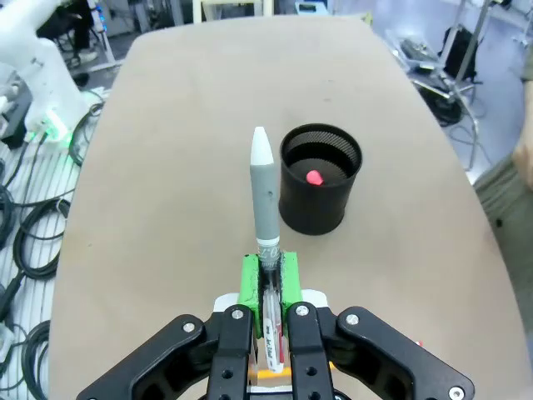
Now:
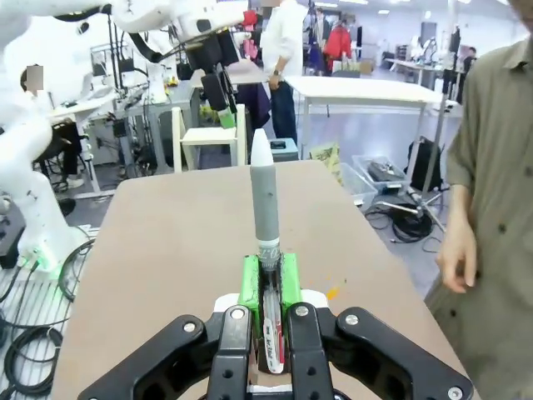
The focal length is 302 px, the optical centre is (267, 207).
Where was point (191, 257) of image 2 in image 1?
[215, 105]
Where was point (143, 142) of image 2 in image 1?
[160, 8]
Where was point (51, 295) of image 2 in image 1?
[61, 165]
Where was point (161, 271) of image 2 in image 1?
[180, 120]
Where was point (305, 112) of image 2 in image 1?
out of view
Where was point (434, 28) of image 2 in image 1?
out of view
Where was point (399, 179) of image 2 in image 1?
[432, 61]
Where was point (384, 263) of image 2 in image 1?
[429, 130]
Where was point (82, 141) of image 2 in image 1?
[94, 13]
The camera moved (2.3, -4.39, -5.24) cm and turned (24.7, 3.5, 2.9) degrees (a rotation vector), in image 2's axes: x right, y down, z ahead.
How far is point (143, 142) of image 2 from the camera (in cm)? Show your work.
Match in image 1: (160, 8)
Lens distortion: too large to triangulate
Depth by eye ≈ 240.9 cm
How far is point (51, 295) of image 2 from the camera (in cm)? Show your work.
Match in image 1: (61, 165)
Lens distortion: too large to triangulate
Depth by eye ≈ 59.9 cm
